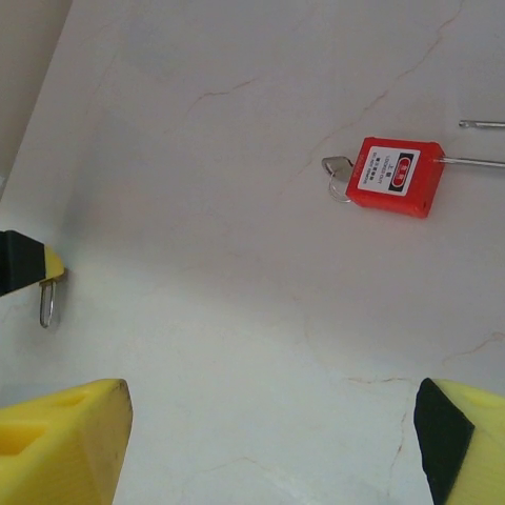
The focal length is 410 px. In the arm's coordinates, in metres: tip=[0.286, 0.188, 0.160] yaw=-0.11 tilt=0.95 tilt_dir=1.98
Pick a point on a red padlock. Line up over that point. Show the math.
Red padlock: at (396, 174)
Where the gripper would land: (440, 395)
Gap right in the image ≈ -0.006 m
Gap up in the image ≈ 0.116 m
Image right, in the arm's axes = (cos(yaw), sin(yaw)) = (cos(-0.11), sin(-0.11)) = (0.994, -0.110)
Image up, in the arm's axes = (-sin(yaw), cos(yaw)) = (0.110, 0.994)
Move = gap right × image right + gap up × image up = -0.006 × (0.994, -0.110) + 0.116 × (0.110, 0.994) = (0.007, 0.116) m
Target = tip + move = (0.286, 0.188) + (0.007, 0.116) = (0.293, 0.304) m
Length of the move = √(0.007² + 0.116²) = 0.116 m
Lined up already (within 0.02 m)? 0.116 ≥ 0.02, so no
